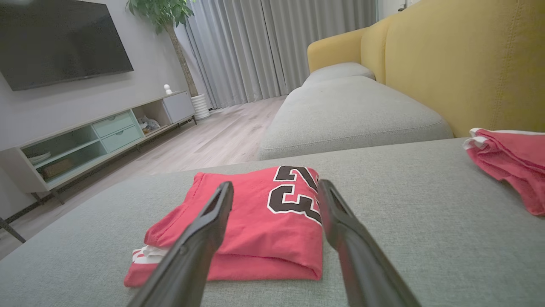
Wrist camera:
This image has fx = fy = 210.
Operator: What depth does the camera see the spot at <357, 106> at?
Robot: 683 millimetres
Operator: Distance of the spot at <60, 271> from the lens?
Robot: 281 millimetres
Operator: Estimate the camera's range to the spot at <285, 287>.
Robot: 186 millimetres
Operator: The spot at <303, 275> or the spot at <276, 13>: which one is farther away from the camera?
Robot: The spot at <276, 13>
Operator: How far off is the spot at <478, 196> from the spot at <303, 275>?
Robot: 212 millimetres
